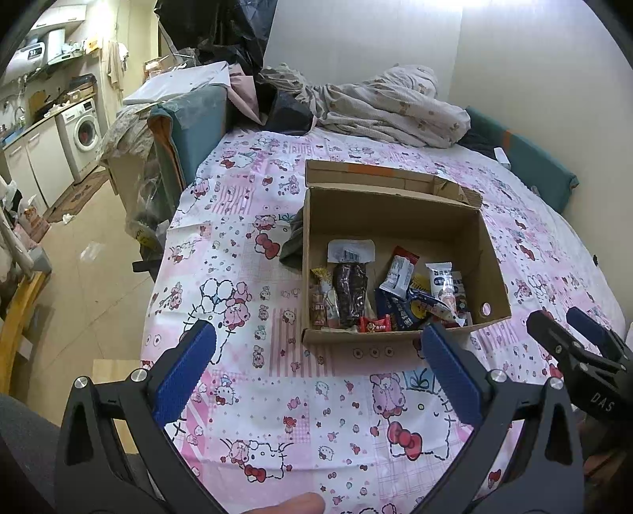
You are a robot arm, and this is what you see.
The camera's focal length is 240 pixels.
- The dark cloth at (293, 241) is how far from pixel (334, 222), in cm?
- 7.2 cm
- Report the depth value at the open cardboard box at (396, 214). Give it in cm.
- 34.9 cm
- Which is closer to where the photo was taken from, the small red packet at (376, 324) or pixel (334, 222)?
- the small red packet at (376, 324)
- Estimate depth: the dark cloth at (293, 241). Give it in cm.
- 38.4 cm
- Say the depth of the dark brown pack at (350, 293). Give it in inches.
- 12.9 in
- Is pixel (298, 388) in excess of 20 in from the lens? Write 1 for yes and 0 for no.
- 0
